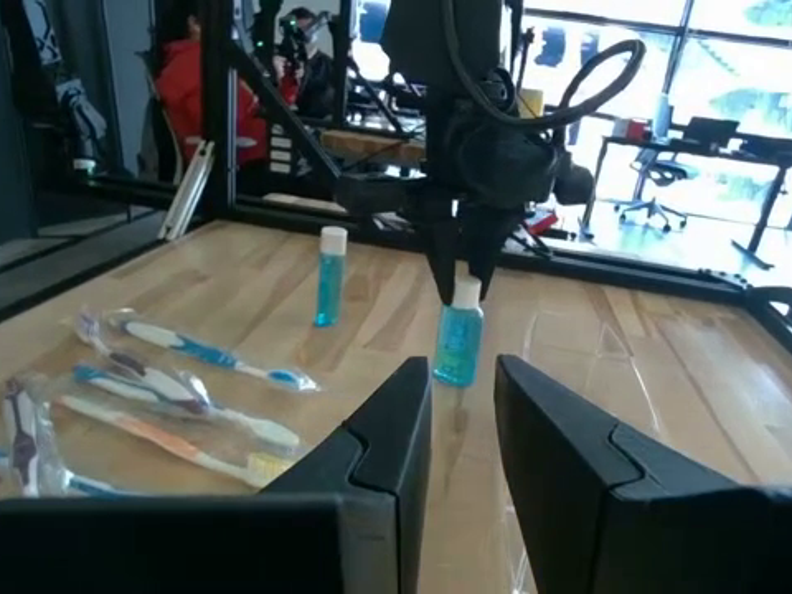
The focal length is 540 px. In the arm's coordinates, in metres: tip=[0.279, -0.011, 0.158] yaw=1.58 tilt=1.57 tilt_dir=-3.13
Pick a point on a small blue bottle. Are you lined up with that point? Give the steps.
Small blue bottle: pixel (457, 344)
Spot straight below the gripper: below the image
Gap right in the image: about 0.032 m
Gap up in the image: about 0.286 m
Image right, in the arm's axes = (cos(yaw), sin(yaw)) = (cos(1.58), sin(1.58)) = (-0.009, 1.000)
Image up, in the arm's axes = (-sin(yaw), cos(yaw)) = (-1.000, -0.009)
Move = gap right * image right + gap up * image up = 0.032 * (-0.009, 1.000) + 0.286 * (-1.000, -0.009) = (-0.286, 0.029) m
New position = tip + move = (0.279, -0.011) + (-0.286, 0.029) = (-0.007, 0.018) m
Length of the move = sqrt((-0.286)^2 + 0.029^2) = 0.287 m
Lined up (within 0.02 m)? 0.287 >= 0.02, so no
